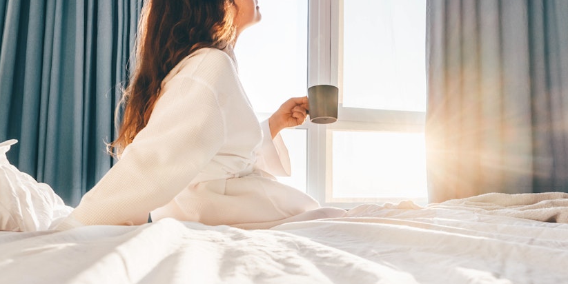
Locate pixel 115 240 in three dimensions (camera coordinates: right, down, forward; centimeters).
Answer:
(-21, 12, 61)

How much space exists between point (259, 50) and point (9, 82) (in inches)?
48.4

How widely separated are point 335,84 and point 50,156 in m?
1.51

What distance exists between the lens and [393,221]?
3.11 feet

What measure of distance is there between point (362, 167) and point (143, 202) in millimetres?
2011

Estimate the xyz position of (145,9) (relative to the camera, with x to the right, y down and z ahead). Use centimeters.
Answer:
(-47, -45, 164)

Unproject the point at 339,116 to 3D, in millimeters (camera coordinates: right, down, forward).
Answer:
(312, -145, 2827)

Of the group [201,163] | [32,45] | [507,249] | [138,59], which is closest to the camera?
[507,249]

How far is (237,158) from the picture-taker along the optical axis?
1245 mm

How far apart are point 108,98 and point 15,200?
4.35ft

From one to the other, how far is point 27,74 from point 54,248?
71.8 inches

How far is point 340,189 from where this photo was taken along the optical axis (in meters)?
2.80

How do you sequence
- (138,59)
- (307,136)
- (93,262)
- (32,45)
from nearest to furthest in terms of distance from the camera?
(93,262) < (138,59) < (32,45) < (307,136)

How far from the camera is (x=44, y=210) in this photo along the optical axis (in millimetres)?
1035

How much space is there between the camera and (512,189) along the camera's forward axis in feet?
9.15

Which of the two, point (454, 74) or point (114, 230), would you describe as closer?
point (114, 230)

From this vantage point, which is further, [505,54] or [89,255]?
[505,54]

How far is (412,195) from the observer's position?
2901 millimetres

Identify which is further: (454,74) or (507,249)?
(454,74)

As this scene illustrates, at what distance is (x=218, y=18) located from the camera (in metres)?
1.42

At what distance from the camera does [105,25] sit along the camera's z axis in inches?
86.0

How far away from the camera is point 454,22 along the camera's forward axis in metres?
2.77

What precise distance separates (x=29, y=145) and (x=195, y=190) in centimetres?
119
